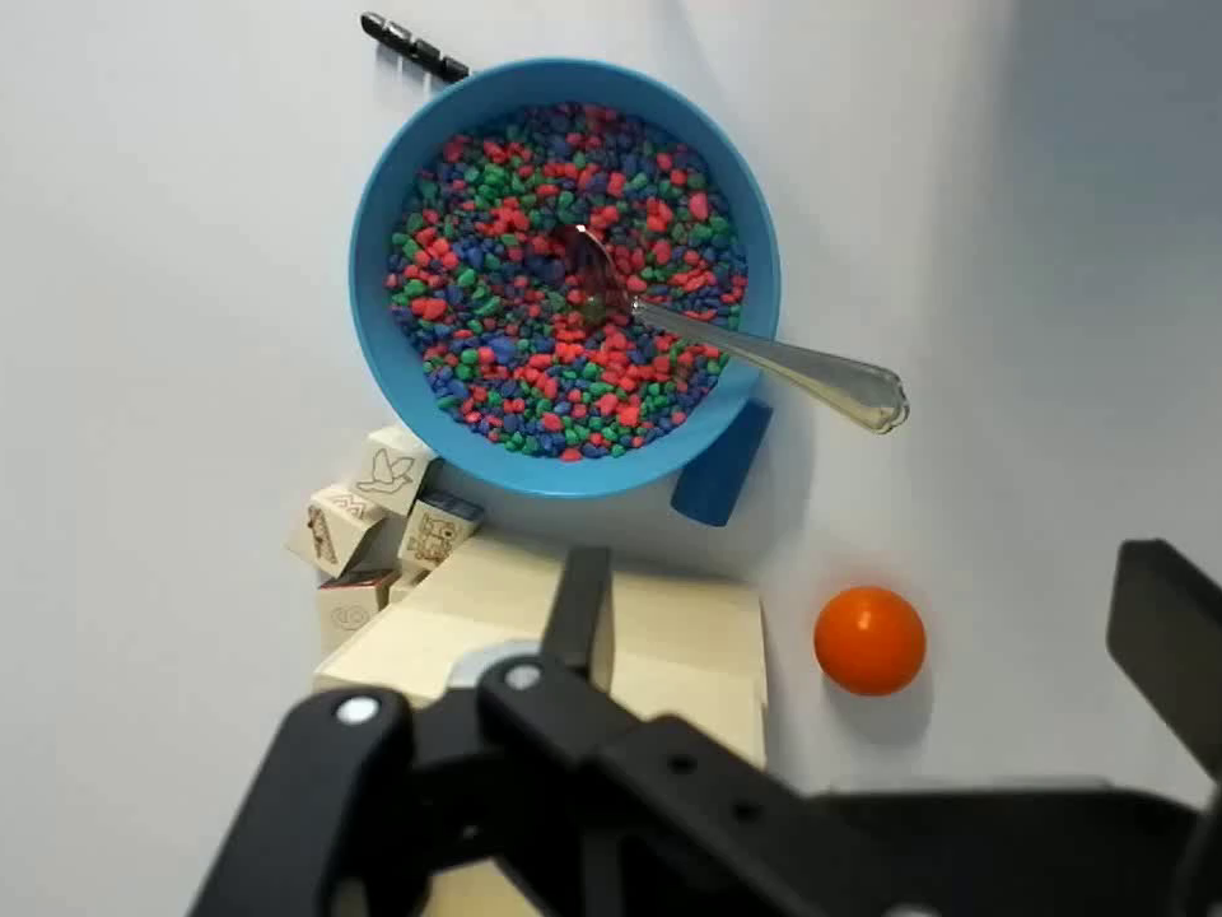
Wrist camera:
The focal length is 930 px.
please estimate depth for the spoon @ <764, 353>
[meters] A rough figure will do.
0.35 m
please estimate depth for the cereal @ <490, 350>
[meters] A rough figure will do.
0.41 m
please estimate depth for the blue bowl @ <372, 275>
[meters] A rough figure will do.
0.40 m
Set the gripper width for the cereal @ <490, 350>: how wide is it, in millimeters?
148 mm
